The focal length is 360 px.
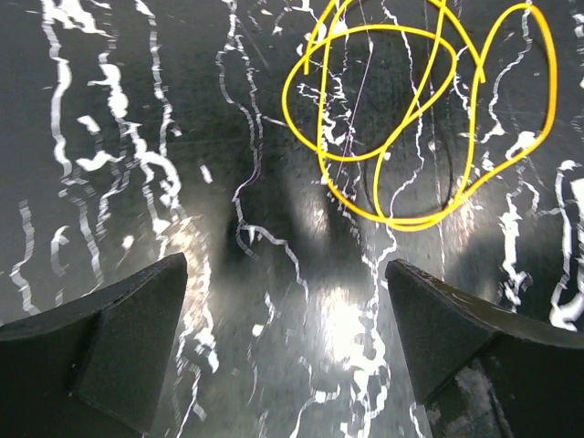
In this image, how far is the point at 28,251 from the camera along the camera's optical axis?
20.0 cm

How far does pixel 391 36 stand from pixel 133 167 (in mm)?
160

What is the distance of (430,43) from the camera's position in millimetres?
197

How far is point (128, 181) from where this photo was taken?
7.81 inches

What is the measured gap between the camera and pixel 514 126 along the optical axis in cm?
20.3

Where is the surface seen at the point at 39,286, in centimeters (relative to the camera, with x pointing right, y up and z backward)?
(-14.6, -3.7, -20.3)

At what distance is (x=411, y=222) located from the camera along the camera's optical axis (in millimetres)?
207

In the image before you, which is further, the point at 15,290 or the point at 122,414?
the point at 15,290

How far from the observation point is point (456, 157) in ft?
0.669

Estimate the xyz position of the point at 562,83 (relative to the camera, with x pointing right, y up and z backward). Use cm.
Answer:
(15.4, 8.0, -20.2)

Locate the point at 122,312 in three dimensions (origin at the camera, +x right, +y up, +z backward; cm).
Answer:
(-4.5, -2.4, -9.3)

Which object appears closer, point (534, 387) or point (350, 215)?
point (534, 387)

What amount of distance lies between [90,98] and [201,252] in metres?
0.104

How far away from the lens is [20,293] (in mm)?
203

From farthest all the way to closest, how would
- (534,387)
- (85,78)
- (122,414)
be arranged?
(85,78)
(122,414)
(534,387)

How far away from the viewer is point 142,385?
4.13 inches

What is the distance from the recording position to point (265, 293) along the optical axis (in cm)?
20.8

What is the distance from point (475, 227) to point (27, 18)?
0.273 m

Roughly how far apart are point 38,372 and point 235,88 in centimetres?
16.7

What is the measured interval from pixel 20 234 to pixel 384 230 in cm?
20.8

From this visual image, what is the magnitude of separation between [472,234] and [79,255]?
0.749 feet

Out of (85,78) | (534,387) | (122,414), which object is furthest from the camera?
(85,78)

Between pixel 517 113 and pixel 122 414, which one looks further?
pixel 517 113
